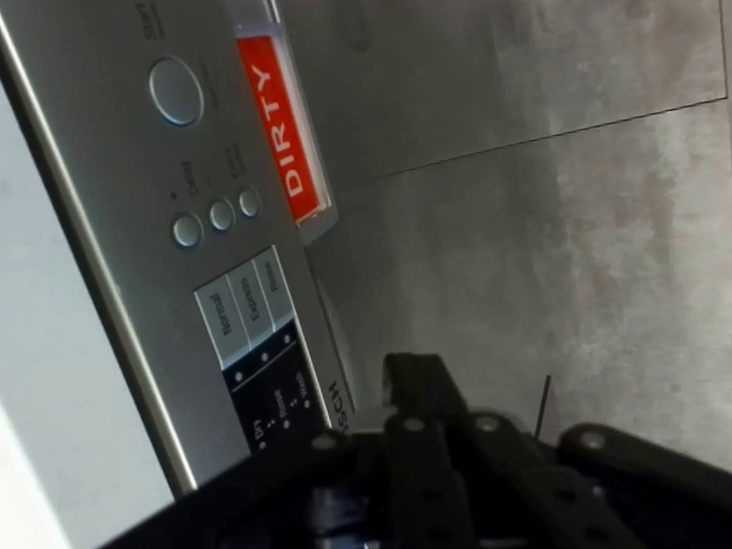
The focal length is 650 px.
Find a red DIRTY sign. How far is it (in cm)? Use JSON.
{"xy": [283, 129], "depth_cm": 27.3}
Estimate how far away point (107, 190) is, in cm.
18.4
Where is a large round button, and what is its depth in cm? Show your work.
Pixel: (176, 92)
Opposite edges: (165, 57), (188, 125)
Apparent size = sqrt((188 - 165)^2 + (125 - 57)^2) = 72 px
Real size: about 2.2 cm
Depth = focal length * real size / apparent size = 650 * 2.2 / 72 = 19.9 cm
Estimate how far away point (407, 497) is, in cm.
9.7
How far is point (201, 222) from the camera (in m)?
0.212
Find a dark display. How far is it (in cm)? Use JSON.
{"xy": [275, 392], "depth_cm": 23.9}
